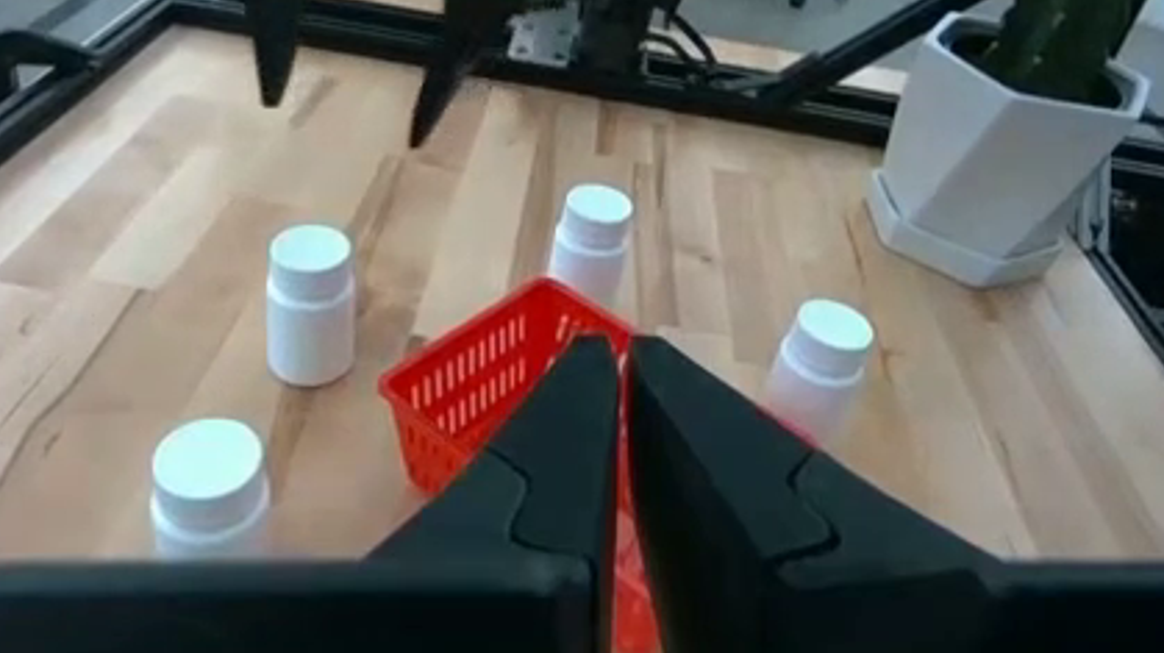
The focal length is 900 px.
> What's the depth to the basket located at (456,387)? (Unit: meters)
0.402
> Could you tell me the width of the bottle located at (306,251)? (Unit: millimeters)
39
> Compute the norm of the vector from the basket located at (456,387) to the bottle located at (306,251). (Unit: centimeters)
9.1
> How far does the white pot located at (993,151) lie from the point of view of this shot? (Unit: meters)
0.537
